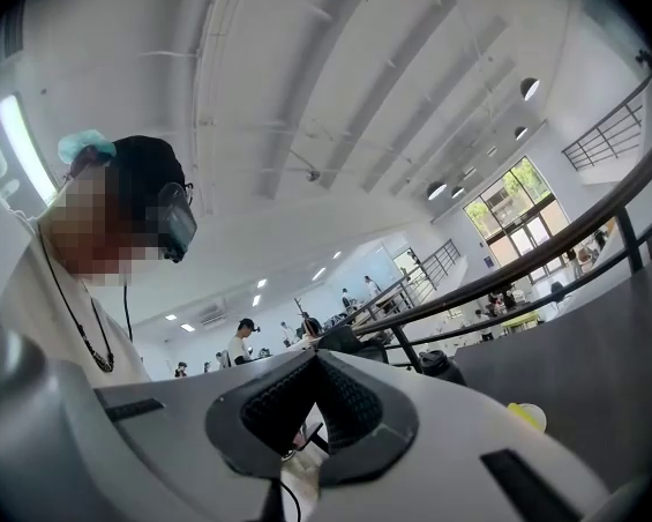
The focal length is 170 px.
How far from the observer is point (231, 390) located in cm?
6.2

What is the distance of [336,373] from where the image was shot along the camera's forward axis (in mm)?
87

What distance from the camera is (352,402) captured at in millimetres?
74

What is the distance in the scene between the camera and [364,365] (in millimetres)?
89

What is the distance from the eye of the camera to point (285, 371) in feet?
0.269

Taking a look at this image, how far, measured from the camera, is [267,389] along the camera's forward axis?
0.067m

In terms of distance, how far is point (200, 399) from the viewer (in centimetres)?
5.4

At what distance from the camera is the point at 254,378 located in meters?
0.073

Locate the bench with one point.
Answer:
(623, 357)
